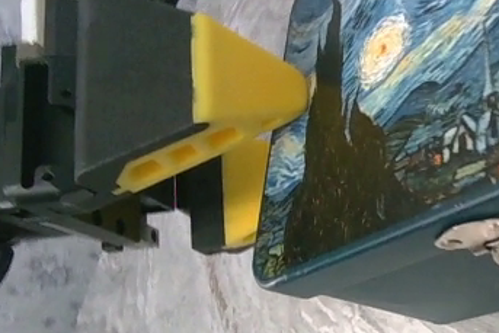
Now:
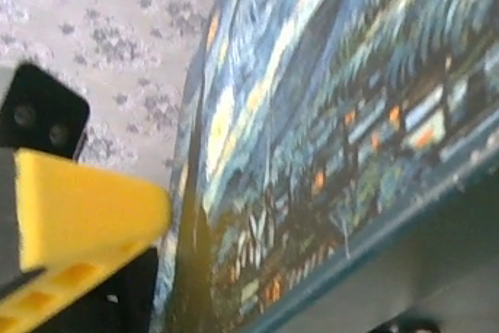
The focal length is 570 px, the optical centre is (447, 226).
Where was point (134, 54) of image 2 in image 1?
hidden
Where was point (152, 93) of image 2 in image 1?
hidden
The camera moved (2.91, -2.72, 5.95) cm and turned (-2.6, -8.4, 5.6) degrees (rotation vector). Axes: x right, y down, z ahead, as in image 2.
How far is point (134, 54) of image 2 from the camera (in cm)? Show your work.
In image 1: hidden, so can't triangulate
Estimated depth ~ 65.3 cm
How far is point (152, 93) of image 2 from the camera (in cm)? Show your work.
In image 1: hidden, so can't triangulate
Estimated depth ~ 66.6 cm
